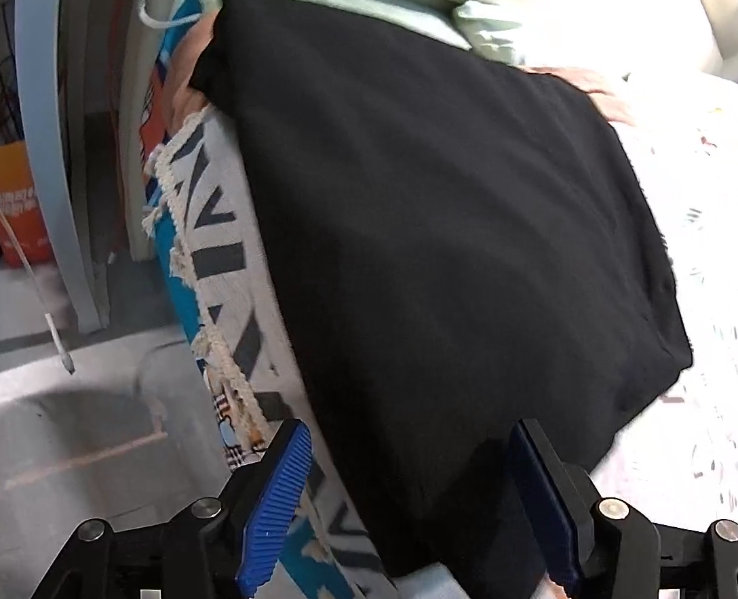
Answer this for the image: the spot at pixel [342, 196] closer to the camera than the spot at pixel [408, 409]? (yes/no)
No.
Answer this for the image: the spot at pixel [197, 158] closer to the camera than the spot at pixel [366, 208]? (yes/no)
No.
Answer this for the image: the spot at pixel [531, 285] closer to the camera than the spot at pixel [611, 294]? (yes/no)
Yes.
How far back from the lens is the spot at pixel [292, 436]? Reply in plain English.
About 4.2 inches.
